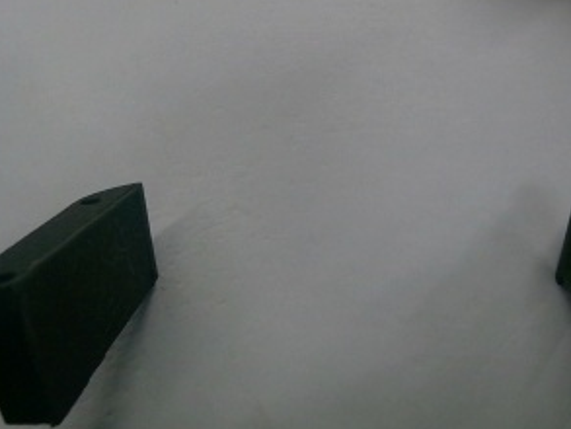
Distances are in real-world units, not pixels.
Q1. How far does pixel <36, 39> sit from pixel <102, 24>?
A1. roughly 0.8 in

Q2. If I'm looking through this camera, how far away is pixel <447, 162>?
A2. Pixel <447, 162> sits about 4.2 in away.

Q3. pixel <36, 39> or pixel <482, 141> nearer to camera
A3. Pixel <482, 141>, I think.

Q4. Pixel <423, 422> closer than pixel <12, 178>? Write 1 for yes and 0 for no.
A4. 1

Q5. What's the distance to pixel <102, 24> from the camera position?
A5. Approximately 5.3 in.

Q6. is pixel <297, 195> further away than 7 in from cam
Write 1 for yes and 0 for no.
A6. 0

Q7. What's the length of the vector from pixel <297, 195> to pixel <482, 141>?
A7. That's roughly 2.1 in.

